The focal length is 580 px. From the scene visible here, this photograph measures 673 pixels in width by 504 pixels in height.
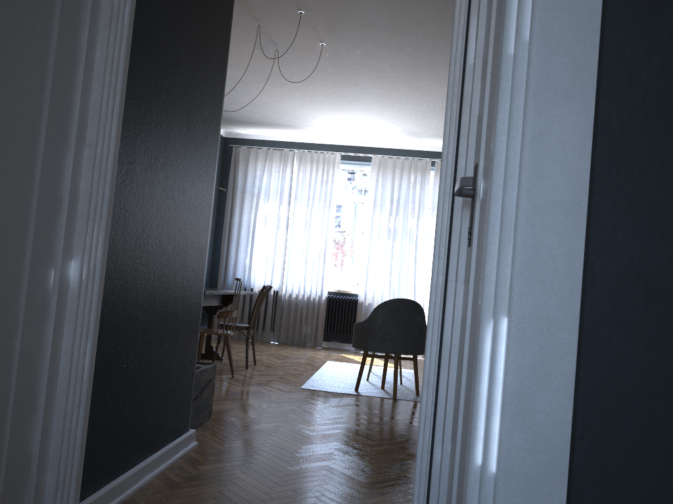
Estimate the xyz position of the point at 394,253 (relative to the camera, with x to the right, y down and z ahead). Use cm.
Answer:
(80, -11, 812)

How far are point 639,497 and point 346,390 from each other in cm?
429

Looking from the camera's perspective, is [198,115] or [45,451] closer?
[45,451]

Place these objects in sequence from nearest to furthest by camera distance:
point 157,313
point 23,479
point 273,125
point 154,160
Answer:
1. point 23,479
2. point 154,160
3. point 157,313
4. point 273,125

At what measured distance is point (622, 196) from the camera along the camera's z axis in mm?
673

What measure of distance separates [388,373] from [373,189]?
3.07m

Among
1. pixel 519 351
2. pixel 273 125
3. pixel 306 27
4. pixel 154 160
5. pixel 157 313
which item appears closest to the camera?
pixel 519 351

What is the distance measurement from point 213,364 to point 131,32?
2.08 metres

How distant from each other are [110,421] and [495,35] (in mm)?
1710

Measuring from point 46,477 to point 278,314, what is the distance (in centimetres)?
660

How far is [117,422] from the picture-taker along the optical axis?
206 cm

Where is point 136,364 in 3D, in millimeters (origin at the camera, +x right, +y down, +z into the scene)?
(-748, 386, 2177)

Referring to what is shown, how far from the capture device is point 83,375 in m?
1.71

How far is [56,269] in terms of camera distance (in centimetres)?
164

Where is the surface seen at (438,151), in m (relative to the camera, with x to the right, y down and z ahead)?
(1.47, -1.58, 8.36)

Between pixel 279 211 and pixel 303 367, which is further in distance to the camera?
pixel 279 211

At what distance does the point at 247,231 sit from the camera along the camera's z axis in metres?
8.38

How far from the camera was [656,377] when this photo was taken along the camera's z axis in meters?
0.66

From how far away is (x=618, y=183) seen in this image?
675 millimetres

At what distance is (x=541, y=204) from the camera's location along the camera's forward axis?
0.65 meters

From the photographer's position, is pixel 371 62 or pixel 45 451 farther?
pixel 371 62

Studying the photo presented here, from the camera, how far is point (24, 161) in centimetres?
148

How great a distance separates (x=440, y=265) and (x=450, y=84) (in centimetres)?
52
